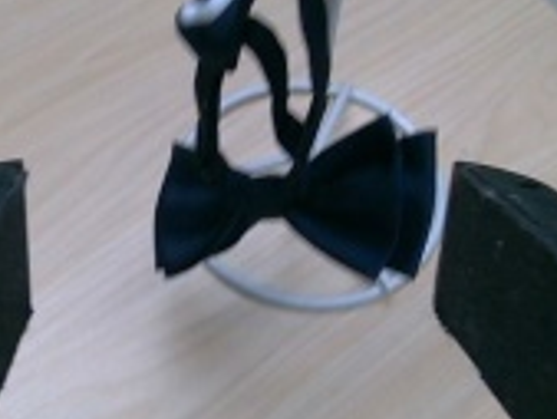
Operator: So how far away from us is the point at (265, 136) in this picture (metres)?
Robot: The camera is 0.389m from the point at (265, 136).
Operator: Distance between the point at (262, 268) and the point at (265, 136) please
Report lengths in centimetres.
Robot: ~7.9cm
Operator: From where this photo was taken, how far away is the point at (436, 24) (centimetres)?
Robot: 44.3cm.
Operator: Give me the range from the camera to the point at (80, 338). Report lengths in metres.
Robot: It's 0.321m away.
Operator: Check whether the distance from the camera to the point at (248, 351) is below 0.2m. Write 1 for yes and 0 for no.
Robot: 0
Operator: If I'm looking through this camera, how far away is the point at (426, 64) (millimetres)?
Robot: Looks like 425mm.
